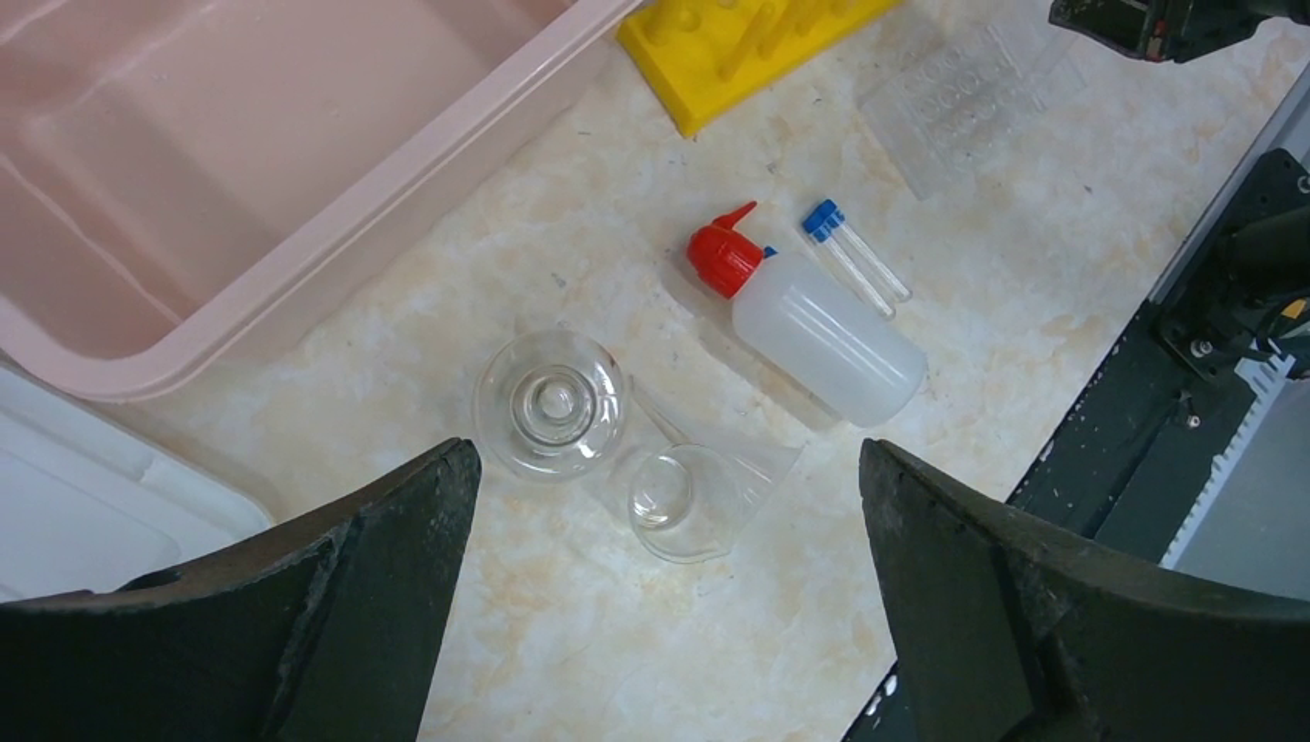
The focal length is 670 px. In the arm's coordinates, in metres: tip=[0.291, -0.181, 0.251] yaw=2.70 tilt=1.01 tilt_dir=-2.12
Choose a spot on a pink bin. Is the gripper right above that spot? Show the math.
Pink bin: pixel (247, 139)
Where the gripper would land: (597, 458)
Offset right in the image ~ -0.189 m
Offset up in the image ~ 0.167 m
Image right, in the arm's axes = (cos(yaw), sin(yaw)) = (cos(2.70), sin(2.70)) = (-0.904, 0.427)
Image up, in the arm's axes = (-sin(yaw), cos(yaw)) = (-0.427, -0.904)
Move = offset right * image right + offset up * image up = -0.189 * (-0.904, 0.427) + 0.167 * (-0.427, -0.904) = (0.100, -0.232) m
New position = tip + move = (0.291, -0.181) + (0.100, -0.232) = (0.391, -0.413) m
Length of the move = sqrt(0.100**2 + (-0.232)**2) = 0.253 m
Lined up (within 0.02 m)? 0.253 >= 0.02, so no
